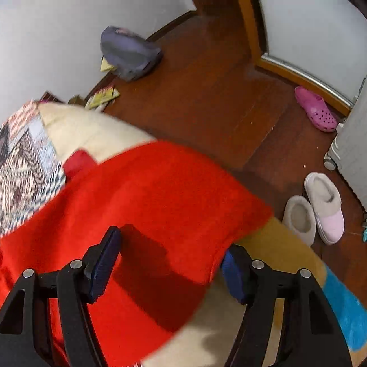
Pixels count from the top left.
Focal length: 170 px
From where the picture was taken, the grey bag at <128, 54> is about 79.5 cm away.
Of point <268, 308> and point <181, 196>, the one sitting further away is point <181, 196>.
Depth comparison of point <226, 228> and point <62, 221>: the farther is point <62, 221>.
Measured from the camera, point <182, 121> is 71.5 cm away.
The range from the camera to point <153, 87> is 85.9 cm.
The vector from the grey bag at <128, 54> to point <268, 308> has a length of 117.7 cm.
